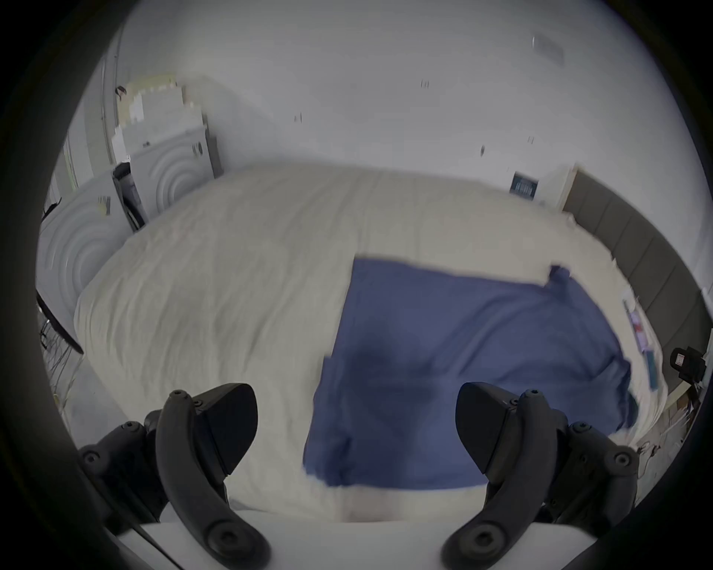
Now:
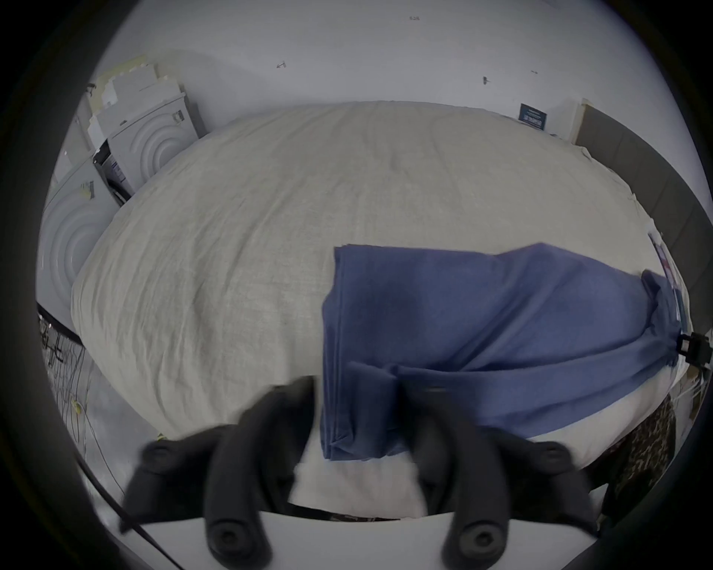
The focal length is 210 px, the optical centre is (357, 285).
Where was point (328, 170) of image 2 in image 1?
[322, 272]
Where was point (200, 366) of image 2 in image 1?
hidden
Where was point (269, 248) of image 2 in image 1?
[275, 342]
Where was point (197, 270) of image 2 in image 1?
[220, 345]
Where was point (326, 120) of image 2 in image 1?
[329, 200]
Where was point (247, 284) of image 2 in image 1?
[260, 368]
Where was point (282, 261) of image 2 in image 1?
[284, 355]
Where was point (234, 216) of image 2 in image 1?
[248, 303]
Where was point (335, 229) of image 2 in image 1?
[322, 335]
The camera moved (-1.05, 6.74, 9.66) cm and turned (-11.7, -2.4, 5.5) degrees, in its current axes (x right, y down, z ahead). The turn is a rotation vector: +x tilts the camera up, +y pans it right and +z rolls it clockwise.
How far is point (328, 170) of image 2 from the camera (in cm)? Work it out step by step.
Match in image 1: (322, 272)
Lens distortion: too large to triangulate
Depth by eye ~ 26.3 cm
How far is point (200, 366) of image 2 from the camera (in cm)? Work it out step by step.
Match in image 1: hidden, so can't triangulate
Depth by eye ~ 12.9 cm
